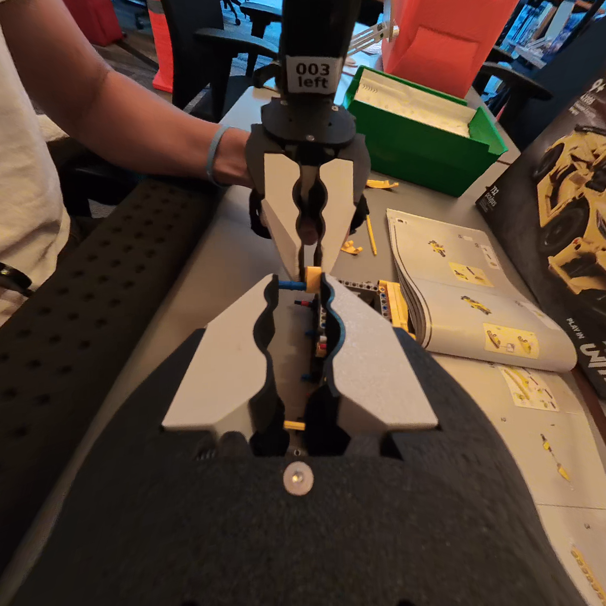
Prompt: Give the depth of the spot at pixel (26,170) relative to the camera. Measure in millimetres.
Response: Approximately 226 millimetres.

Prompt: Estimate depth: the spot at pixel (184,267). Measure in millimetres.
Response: Maybe 291 millimetres.

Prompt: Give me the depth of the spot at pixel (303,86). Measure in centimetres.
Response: About 19.4 centimetres from the camera.

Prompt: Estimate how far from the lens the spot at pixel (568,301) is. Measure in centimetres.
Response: Looks like 34.8 centimetres.

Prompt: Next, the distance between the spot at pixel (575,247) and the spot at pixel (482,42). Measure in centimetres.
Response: I'd say 79.1 centimetres.

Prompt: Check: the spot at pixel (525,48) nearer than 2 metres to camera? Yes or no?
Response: no

